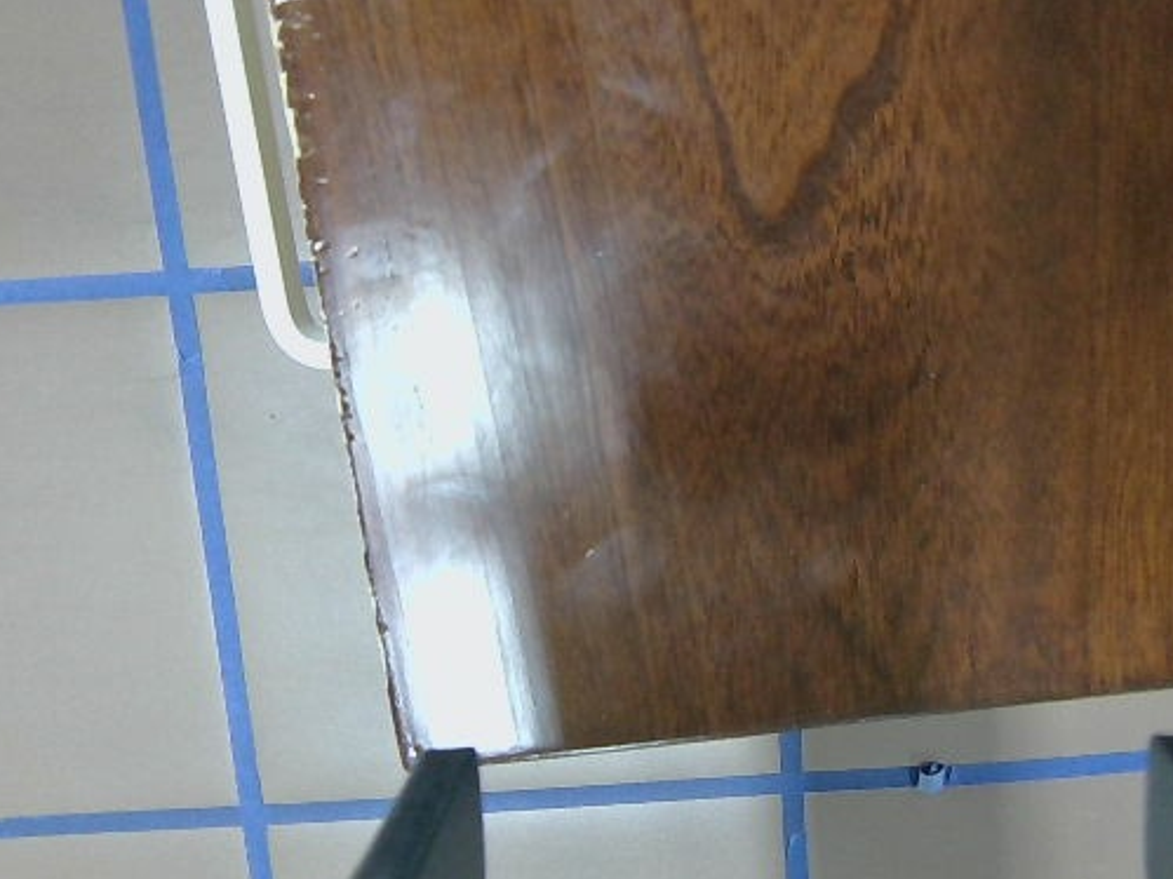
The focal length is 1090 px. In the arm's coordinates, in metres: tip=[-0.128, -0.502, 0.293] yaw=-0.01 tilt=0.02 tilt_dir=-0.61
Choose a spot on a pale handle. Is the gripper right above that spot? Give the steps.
Pale handle: pixel (245, 111)
Spot straight below the gripper: (771, 574)
Offset right in the picture ≈ -0.136 m
Offset up in the picture ≈ 0.114 m
Picture right, in the arm's axes = (cos(yaw), sin(yaw)) = (cos(-0.01), sin(-0.01)) = (1.000, -0.010)
Picture up, in the arm's axes = (-sin(yaw), cos(yaw)) = (0.010, 1.000)
Move = offset right × picture right + offset up × picture up = -0.136 × (1.000, -0.010) + 0.114 × (0.010, 1.000) = (-0.135, 0.115) m
Target = tip + move = (-0.128, -0.502) + (-0.135, 0.115) = (-0.263, -0.387) m
Length of the move = √((-0.135)² + 0.115²) = 0.177 m
Lined up (within 0.02 m)? 0.177 ≥ 0.02, so no
